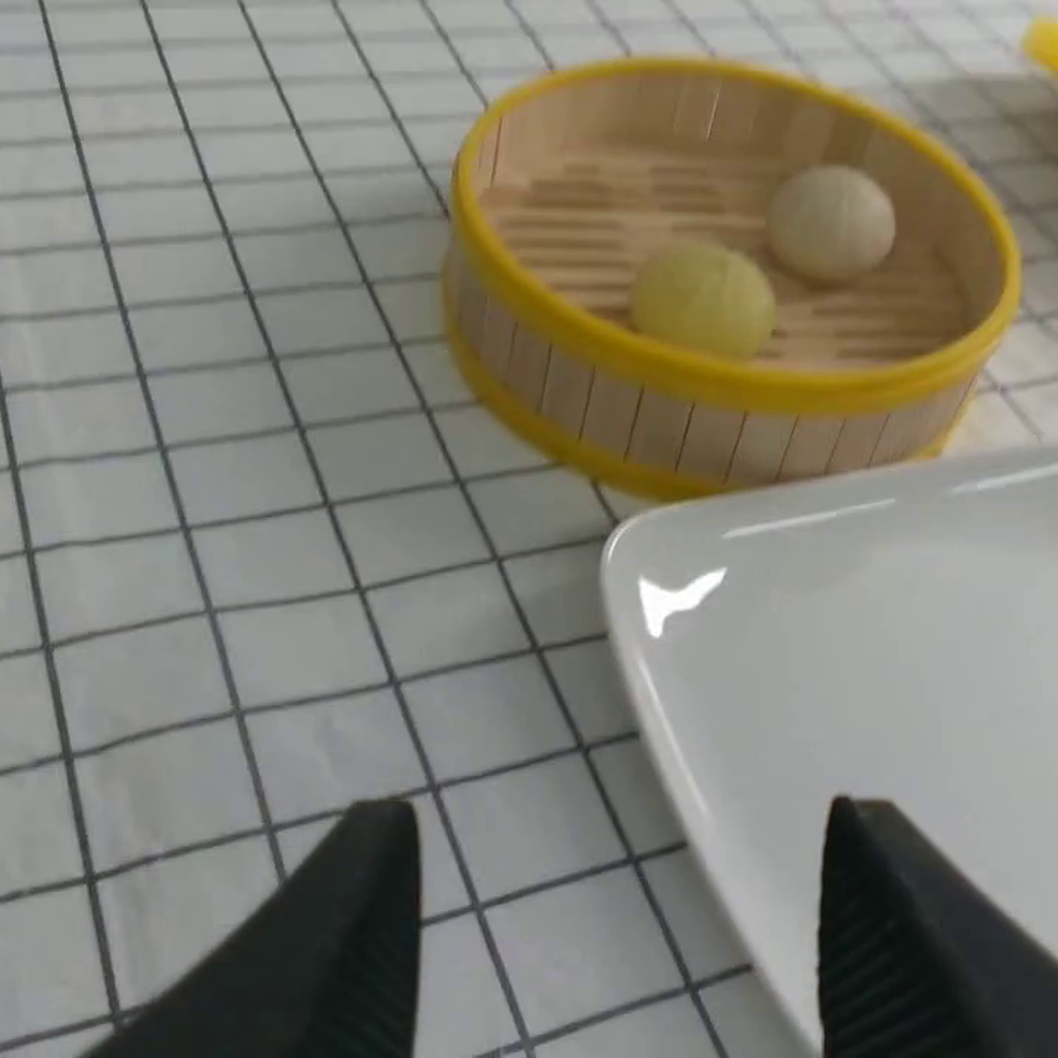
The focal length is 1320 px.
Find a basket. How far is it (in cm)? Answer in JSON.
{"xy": [720, 385], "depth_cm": 44.8}
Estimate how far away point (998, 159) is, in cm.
73.4
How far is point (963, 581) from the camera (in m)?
0.489
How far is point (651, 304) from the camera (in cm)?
50.6
